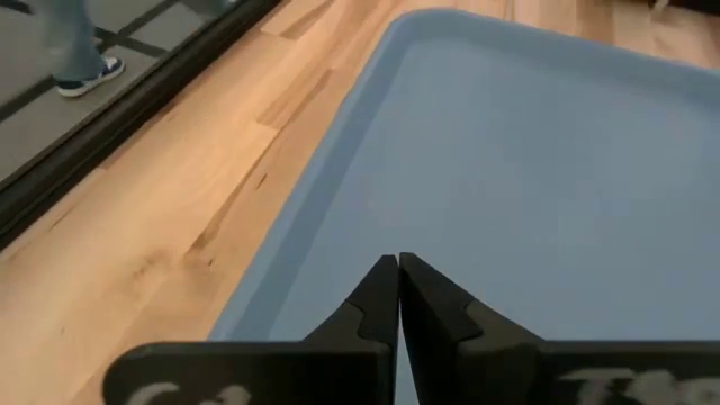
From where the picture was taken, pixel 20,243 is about 20.9cm away.
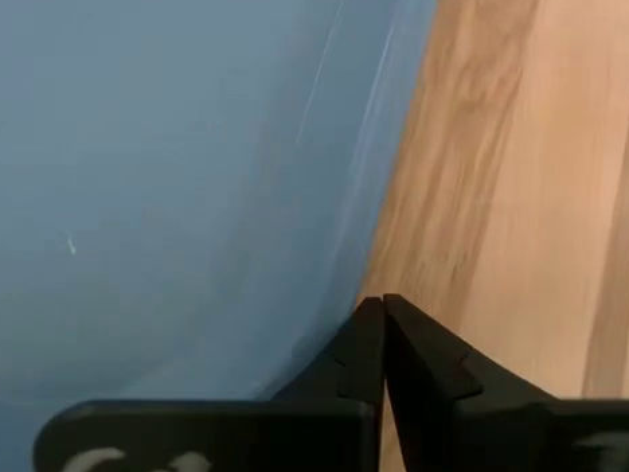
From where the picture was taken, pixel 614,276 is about 12.2cm away.
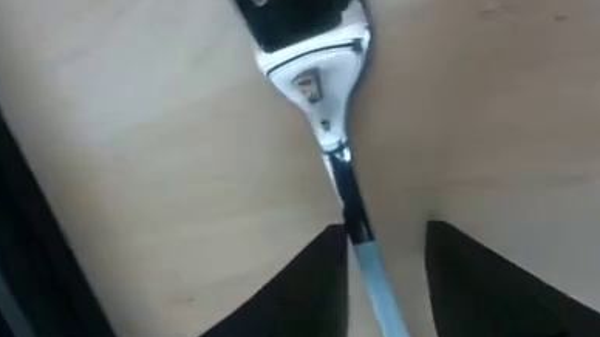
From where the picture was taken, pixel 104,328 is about 14.2cm away.
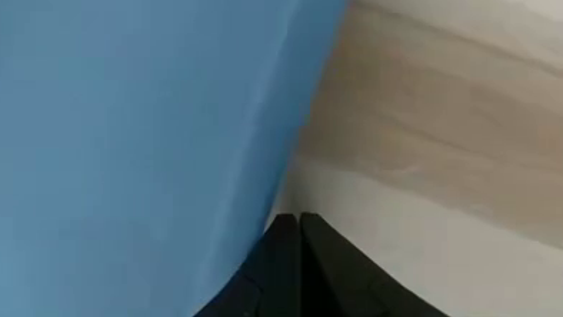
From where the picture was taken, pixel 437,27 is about 9.8cm away.
